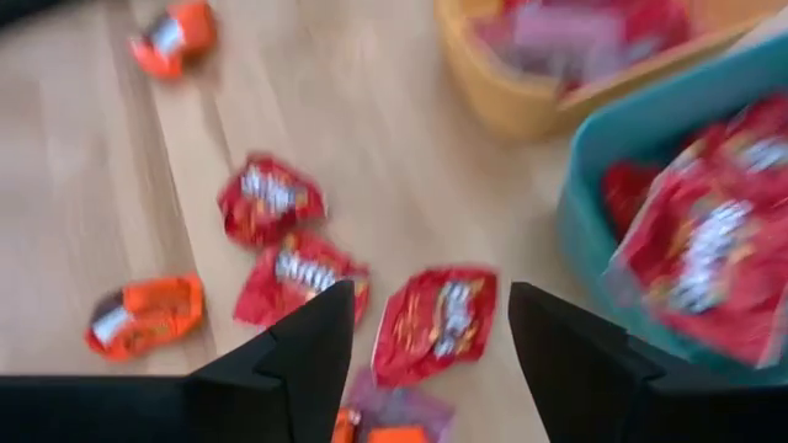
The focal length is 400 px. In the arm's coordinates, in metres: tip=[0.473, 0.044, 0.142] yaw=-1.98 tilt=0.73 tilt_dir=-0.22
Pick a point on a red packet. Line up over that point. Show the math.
Red packet: pixel (438, 321)
Spot straight below the gripper: (451, 334)
Gap right in the picture ≈ -0.006 m
Gap up in the picture ≈ 0.007 m
Picture right, in the arm's axes = (cos(yaw), sin(yaw)) = (cos(-1.98), sin(-1.98)) = (-0.398, -0.917)
Picture up, in the arm's axes = (-sin(yaw), cos(yaw)) = (0.917, -0.398)
Move = gap right × picture right + gap up × picture up = -0.006 × (-0.398, -0.917) + 0.007 × (0.917, -0.398) = (0.009, 0.003) m
Goal = tip + move = (0.473, 0.044) + (0.009, 0.003) = (0.482, 0.047) m
Distance to move = √(0.009² + 0.003²) = 0.009 m
Already lined up (within 0.02 m)? 0.009 < 0.02, so yes
